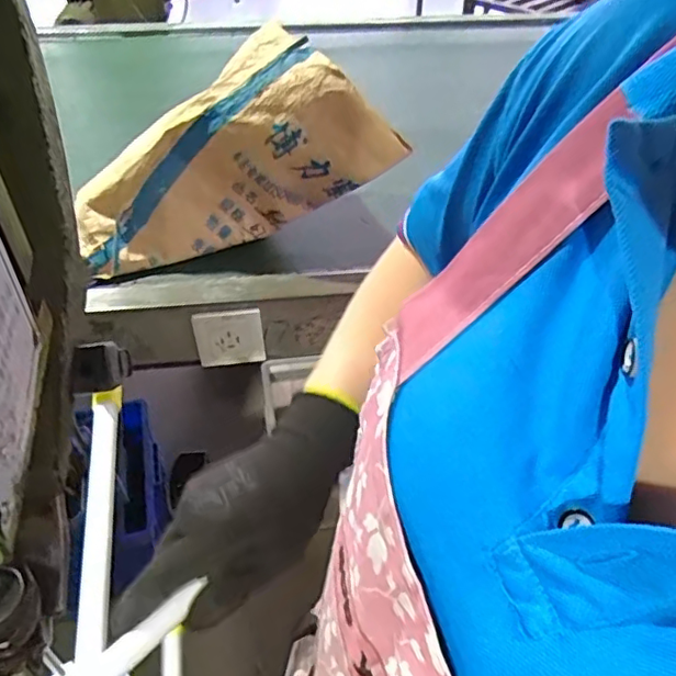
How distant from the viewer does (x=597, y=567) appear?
0.174 meters

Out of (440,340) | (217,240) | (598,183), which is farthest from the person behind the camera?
(217,240)

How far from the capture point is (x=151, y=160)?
2.731ft

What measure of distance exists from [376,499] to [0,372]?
0.129m

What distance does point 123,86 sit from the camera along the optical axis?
1.457 meters

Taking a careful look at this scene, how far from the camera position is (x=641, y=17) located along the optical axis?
23.3cm

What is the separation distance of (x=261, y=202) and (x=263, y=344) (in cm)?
19.9

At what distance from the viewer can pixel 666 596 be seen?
16.4cm

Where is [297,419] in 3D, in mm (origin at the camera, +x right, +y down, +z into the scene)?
(-26, 52, 402)

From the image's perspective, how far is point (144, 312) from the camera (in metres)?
0.807

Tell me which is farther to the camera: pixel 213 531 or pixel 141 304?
pixel 141 304

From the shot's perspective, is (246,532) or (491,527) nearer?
(491,527)

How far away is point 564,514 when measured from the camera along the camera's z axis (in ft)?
0.627

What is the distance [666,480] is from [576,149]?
11.9cm

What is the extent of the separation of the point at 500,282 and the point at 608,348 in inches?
1.94

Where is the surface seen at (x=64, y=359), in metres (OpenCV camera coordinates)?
(-0.105, 0.008, 0.242)

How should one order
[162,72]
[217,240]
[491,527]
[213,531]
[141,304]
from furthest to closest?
[162,72] → [217,240] → [141,304] → [213,531] → [491,527]

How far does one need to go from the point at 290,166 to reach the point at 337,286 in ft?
0.563

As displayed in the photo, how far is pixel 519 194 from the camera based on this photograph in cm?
23.7

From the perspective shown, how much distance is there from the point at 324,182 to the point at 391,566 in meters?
0.685

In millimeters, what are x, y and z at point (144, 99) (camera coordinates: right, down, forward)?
(-451, -556, 1466)

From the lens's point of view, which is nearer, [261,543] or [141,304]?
[261,543]

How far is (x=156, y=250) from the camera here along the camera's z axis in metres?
0.875
